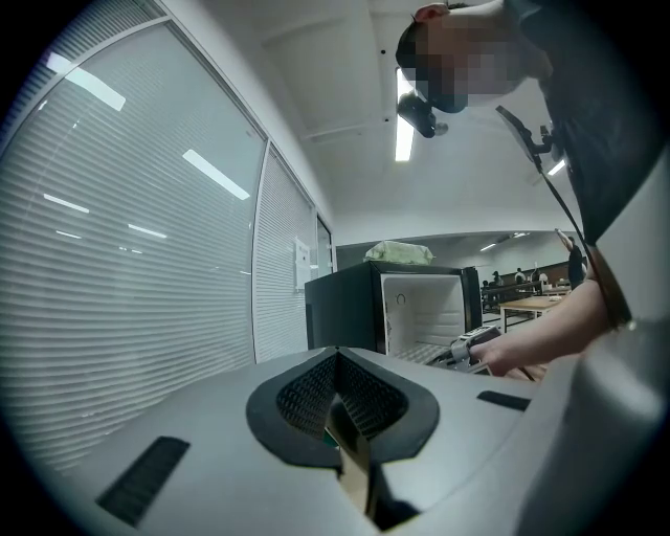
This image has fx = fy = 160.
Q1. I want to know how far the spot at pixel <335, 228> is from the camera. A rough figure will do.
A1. 3.0 m.

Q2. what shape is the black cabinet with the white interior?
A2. It's boxy, like a rectangular block.

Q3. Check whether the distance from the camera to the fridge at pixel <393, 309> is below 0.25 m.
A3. No.

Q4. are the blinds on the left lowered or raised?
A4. The blinds are lowered over the glass.

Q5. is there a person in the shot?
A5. Yes, someone is leaning in on the right side.

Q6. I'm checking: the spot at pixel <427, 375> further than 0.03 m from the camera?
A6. Yes.

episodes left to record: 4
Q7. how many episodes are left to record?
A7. 4 episodes

